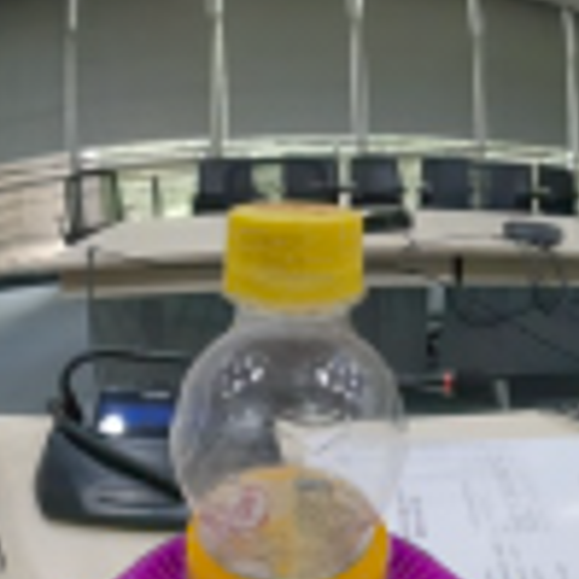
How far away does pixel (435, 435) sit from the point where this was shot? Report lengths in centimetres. Roughly 45.5 centimetres from the viewpoint.
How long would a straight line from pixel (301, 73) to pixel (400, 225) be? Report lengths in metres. About 3.541 metres.
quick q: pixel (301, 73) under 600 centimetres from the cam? Yep.
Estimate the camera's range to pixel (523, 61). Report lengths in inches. About 194.8 inches from the camera.
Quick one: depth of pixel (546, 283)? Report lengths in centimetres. It's about 146.0 centimetres away.
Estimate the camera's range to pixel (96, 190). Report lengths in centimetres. I'd estimate 449.5 centimetres.
